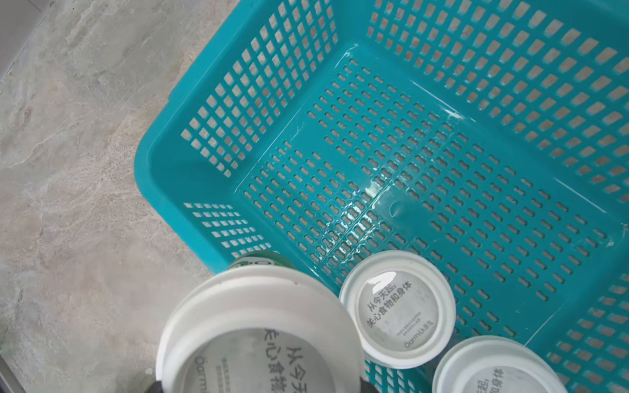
What is the Euclidean distance between the spot at (270, 237) and the basket at (160, 157)? (in cm) 12.7 cm
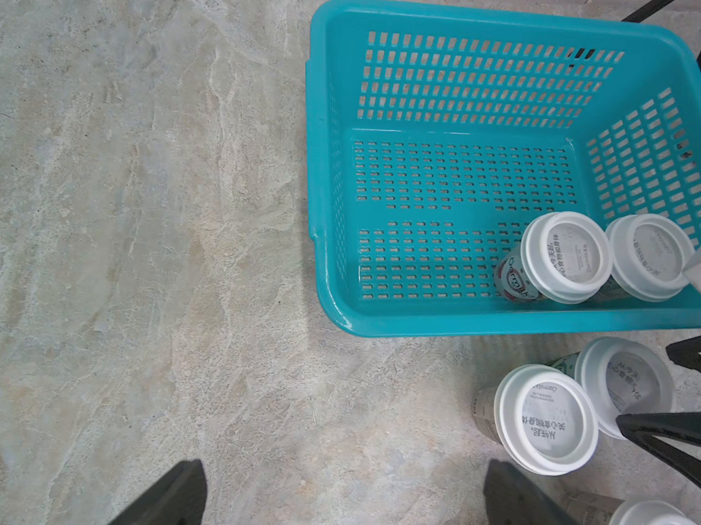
What is the Euclidean distance between the basket at (398, 15) and the spot at (153, 265)? (in cm) 29.0 cm
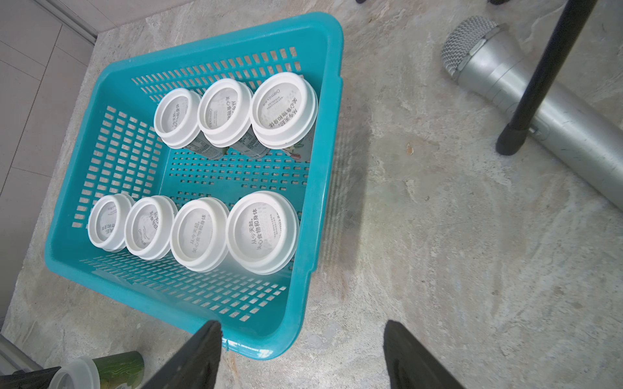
What is the Euclidean distance between the spot at (225, 351) and the silver microphone at (539, 111)? (in cm) 39.4 cm
